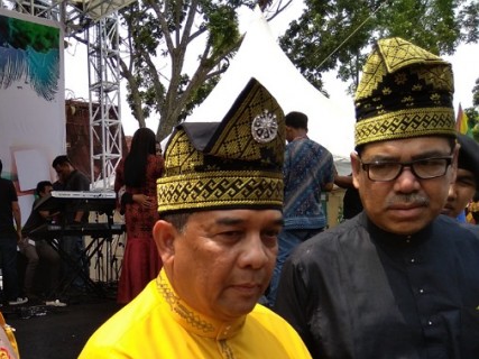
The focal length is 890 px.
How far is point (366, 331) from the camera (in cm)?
119.5
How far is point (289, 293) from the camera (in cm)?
124.5
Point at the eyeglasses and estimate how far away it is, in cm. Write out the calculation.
Position in the image: (414, 165)
Endpoints: (365, 171), (450, 164)
Apparent size = √((450 − 365)² + (171 − 164)²) = 85 px
Real size ≈ 11.5 cm
Depth = focal length × real size ÷ apparent size = 890 × 11.5 ÷ 85 = 120.4 cm
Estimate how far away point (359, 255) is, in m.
1.231
